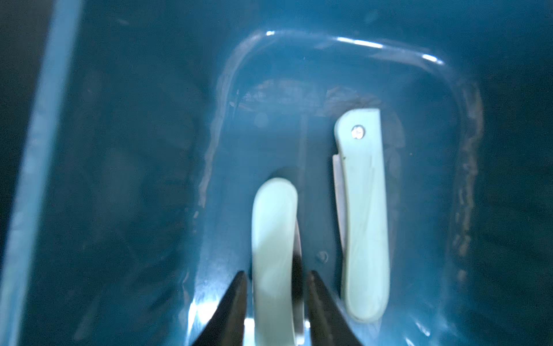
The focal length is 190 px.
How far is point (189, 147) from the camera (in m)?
0.090
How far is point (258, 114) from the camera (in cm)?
10.4
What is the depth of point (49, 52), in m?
0.043
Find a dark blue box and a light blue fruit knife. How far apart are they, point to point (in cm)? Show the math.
Dark blue box: pixel (119, 150), depth ≈ 5.8 cm
Light blue fruit knife: pixel (274, 233), depth ≈ 9.1 cm
Gap in the image plane ≈ 5.7 cm
Depth gap = 9.1 - 5.8 = 3.3 cm
Total distance = √(gap in the image plane² + depth gap²) = √(5.7² + 3.3²) = 6.6 cm
